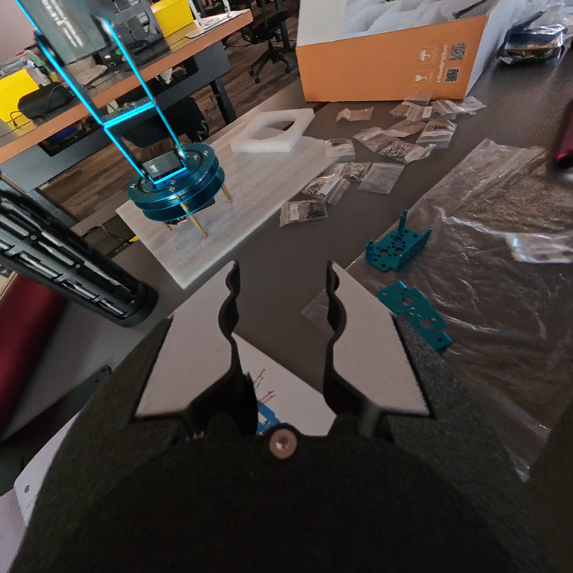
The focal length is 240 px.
- Depth reading at the surface at (491, 104)?
- 0.334 meters
- Depth estimate for the surface at (252, 536), please.
- 0.040 meters
- If you measured from the camera, would the surface at (394, 156) or the surface at (343, 121) be closer?
- the surface at (394, 156)
- What's the as-the-crow-flies distance from the surface at (255, 177) to the surface at (491, 104)?
- 0.346 meters
- From the viewpoint of this shot, is the surface at (536, 173) under 0.52 meters away? True or false?
- true
- Please tell me the depth of the surface at (255, 177) as seen from the camera.
- 0.380 meters
- Please tell me the depth of the surface at (497, 69) as seen from the camera.
- 0.379 meters
